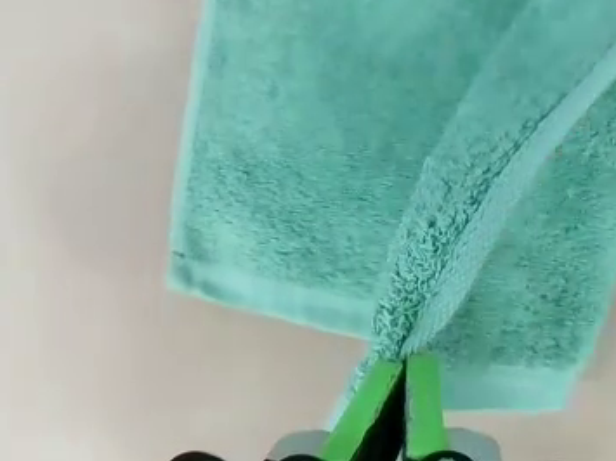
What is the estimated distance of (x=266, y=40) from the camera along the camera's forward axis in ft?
0.84

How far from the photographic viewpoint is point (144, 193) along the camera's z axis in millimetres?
292

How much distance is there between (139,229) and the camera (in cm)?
29.7

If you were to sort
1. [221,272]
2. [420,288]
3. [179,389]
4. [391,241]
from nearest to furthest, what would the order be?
[420,288]
[391,241]
[221,272]
[179,389]

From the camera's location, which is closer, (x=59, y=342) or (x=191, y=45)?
(x=191, y=45)

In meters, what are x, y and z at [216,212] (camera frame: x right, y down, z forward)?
(-0.042, -0.008, 0.282)

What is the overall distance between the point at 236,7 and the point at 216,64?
0.086ft

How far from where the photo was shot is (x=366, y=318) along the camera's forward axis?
27.4 cm

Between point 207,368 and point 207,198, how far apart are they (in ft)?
0.28

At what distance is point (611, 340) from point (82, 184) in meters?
0.26

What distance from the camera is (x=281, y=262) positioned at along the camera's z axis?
27.9 cm

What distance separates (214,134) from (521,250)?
0.14m

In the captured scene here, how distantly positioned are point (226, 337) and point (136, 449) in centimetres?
10.2

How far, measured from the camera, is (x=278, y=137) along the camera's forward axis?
0.27 m

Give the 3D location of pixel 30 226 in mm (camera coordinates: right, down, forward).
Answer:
(-150, -2, 318)

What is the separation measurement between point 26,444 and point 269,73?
28.4cm

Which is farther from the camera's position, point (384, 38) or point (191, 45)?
point (191, 45)

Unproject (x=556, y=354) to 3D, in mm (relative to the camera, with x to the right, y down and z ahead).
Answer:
(103, 53, 247)

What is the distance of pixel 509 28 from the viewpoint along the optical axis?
0.22 meters

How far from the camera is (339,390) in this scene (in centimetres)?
28.9

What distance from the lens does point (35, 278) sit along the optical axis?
0.33m

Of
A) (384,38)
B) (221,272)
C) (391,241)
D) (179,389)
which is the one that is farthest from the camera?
(179,389)

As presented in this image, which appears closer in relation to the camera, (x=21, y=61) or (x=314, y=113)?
(x=314, y=113)
